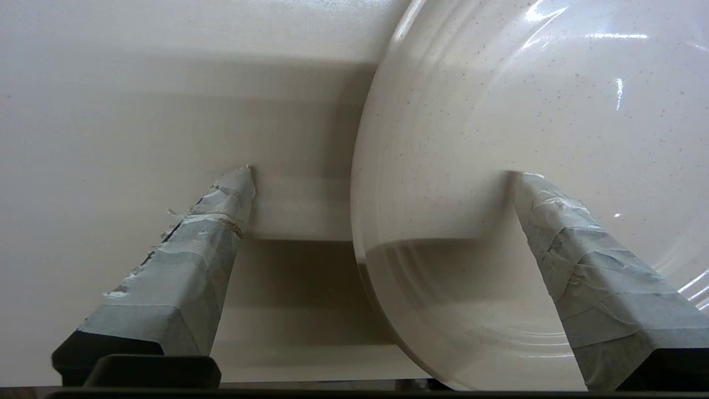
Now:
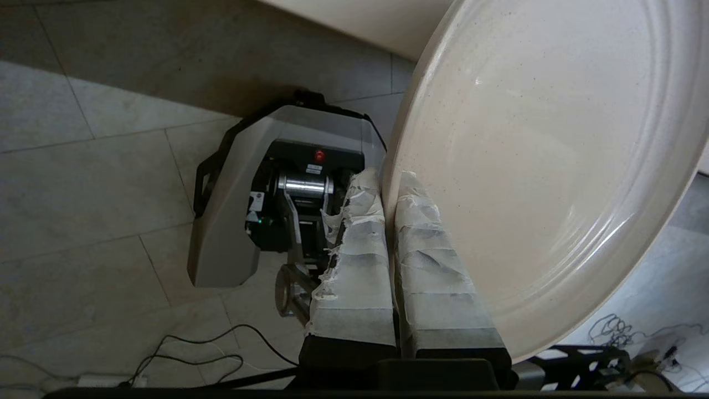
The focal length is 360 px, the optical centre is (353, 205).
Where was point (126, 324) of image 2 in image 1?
out of view
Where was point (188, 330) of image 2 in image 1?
out of view
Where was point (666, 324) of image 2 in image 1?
out of view
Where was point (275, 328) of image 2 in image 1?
out of view
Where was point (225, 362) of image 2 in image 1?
out of view
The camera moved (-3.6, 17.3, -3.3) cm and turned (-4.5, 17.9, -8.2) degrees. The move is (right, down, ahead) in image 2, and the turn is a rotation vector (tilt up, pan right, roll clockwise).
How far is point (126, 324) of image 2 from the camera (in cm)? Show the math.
Match in image 1: out of view, so can't triangulate
Depth by eye ≈ 133.8 cm
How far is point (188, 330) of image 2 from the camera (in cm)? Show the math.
Match in image 1: out of view, so can't triangulate
Depth by eye ≈ 144.6 cm
